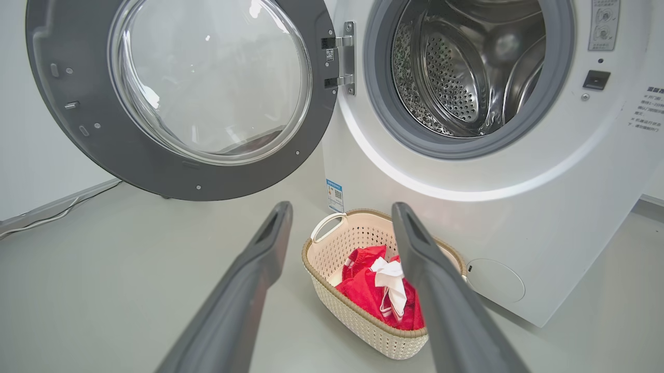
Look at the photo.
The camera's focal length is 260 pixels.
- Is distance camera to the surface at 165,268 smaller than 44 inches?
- Yes
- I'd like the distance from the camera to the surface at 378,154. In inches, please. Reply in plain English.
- From where the picture was taken, the surface at 378,154 is about 23 inches away.
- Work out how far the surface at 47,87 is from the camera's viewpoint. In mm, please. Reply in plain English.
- The camera sees the surface at 47,87 at a depth of 294 millimeters.
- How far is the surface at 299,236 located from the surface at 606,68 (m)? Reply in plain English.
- The real-world distance between the surface at 299,236 and the surface at 606,68 is approximately 0.68 meters.
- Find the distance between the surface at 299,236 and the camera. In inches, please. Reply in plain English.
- Relative to the camera, the surface at 299,236 sits at a depth of 29 inches.
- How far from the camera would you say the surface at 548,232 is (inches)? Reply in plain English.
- The surface at 548,232 lies at roughly 15 inches from the camera.
